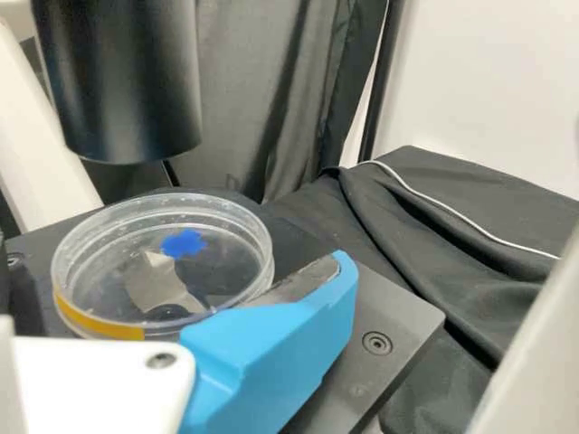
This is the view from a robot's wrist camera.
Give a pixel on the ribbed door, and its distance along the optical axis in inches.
I'd need a view that shows the ribbed door, and this one doesn't.
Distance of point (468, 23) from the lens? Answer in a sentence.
The estimated depth of point (468, 23) from the camera is 31.0 inches.
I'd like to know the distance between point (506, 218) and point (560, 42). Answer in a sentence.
The direct distance between point (506, 218) and point (560, 42) works out to 12.6 inches.
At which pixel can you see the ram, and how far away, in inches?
The camera can't see the ram from here.
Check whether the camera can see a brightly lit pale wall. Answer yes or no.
Yes.
